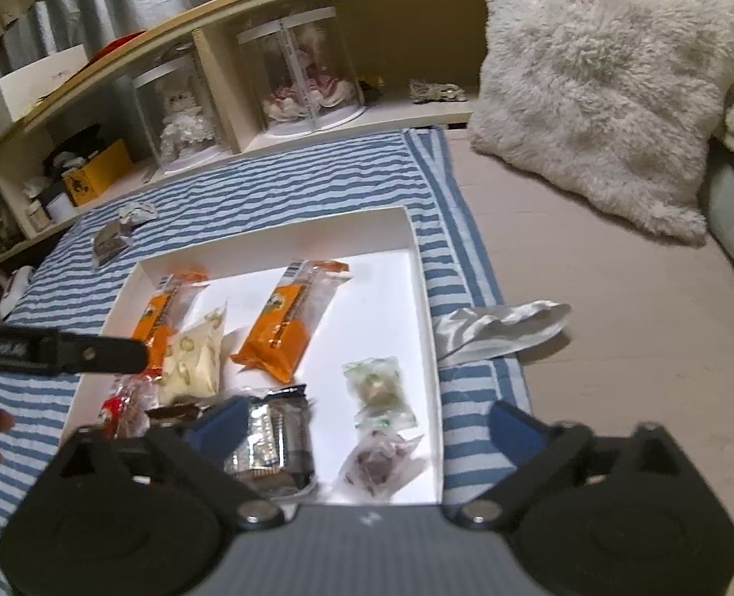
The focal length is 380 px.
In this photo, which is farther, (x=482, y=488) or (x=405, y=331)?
(x=405, y=331)

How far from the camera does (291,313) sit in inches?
12.35

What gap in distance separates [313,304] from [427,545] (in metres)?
0.295

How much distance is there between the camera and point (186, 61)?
0.529 metres

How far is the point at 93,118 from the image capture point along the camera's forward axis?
797 mm

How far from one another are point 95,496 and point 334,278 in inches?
12.96

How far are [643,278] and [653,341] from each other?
0.272ft

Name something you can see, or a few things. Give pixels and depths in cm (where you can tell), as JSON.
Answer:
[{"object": "green candy", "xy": [376, 384], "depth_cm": 26.5}, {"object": "clear-wrapped biscuit pack", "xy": [269, 440]}, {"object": "white shallow box", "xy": [379, 309], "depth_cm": 33.9}, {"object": "purple candy", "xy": [376, 466], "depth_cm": 22.5}, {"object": "crumpled clear wrapper", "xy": [503, 328]}]

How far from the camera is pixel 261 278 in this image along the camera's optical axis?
0.398 m

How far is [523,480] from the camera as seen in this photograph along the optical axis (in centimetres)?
6.2

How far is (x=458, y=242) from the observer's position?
37.8 centimetres

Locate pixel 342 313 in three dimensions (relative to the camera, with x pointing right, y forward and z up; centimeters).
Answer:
(-2.2, 34.3, -1.4)

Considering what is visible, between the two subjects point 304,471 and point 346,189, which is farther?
point 346,189

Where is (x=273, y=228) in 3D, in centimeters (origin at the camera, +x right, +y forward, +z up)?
(-9.6, 37.7, 7.2)

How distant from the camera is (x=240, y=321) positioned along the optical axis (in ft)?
1.176

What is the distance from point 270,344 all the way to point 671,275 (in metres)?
0.415

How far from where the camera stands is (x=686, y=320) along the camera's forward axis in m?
0.274

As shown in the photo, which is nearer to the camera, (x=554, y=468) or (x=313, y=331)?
(x=554, y=468)
